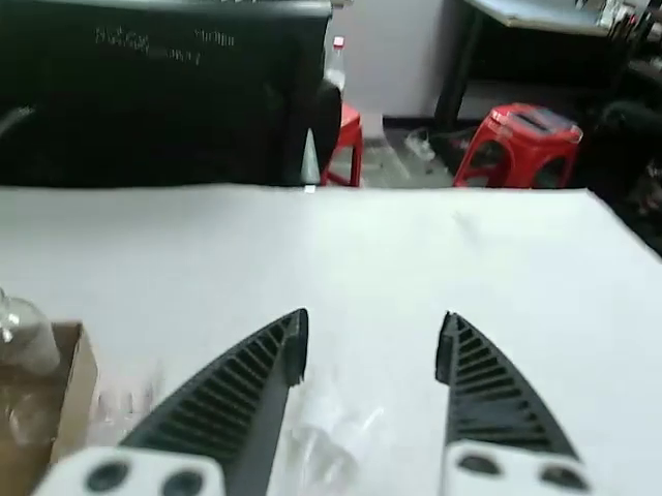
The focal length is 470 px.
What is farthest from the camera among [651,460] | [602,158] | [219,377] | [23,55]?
[602,158]

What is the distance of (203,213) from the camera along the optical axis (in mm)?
531

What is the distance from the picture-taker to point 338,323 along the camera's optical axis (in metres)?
0.429

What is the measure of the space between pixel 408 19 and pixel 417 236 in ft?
5.388

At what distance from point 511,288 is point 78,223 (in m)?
0.461

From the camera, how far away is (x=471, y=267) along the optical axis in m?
0.510

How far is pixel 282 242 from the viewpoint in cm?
50.6

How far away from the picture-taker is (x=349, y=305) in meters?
0.447

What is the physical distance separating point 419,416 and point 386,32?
184.4 cm

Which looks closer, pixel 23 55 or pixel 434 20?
pixel 23 55

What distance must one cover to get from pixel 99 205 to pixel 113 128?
0.128m

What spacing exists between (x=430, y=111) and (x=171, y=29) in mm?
1857

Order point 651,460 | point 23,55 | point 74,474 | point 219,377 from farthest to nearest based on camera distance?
point 23,55, point 651,460, point 219,377, point 74,474

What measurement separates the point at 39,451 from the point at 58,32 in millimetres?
422

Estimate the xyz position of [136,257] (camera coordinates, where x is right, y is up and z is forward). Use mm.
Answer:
(-187, -16, 466)

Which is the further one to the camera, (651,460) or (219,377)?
(651,460)

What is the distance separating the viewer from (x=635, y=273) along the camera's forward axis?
52.9cm

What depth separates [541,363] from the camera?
0.419 m

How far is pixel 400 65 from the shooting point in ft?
6.646

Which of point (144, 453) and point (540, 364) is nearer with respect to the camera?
point (144, 453)

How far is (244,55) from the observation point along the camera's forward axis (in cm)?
55.9

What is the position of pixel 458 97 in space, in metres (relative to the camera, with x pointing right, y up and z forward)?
(0.575, 0.622, 2.027)

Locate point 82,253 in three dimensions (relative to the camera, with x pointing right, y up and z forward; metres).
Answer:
(-0.240, -0.012, 0.466)
